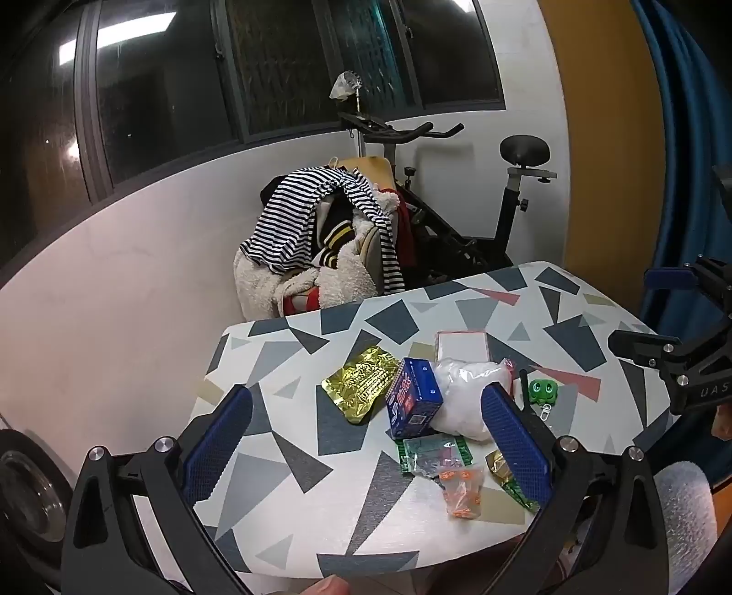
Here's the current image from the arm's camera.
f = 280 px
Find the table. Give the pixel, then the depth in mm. (x=293, y=462), 357 millimetres
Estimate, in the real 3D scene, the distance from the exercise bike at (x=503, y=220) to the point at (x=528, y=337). ~712 millimetres
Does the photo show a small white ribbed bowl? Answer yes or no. No
